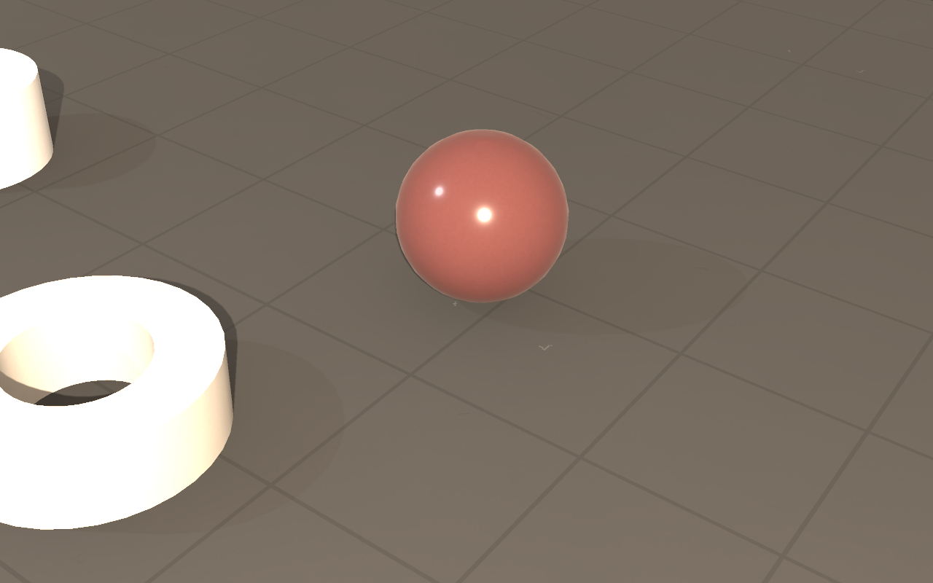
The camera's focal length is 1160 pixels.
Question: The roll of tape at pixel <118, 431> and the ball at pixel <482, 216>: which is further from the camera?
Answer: The ball.

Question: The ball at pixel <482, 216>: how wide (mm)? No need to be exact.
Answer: 41 mm.

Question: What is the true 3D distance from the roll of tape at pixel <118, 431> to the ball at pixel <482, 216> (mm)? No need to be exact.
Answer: 94 mm.

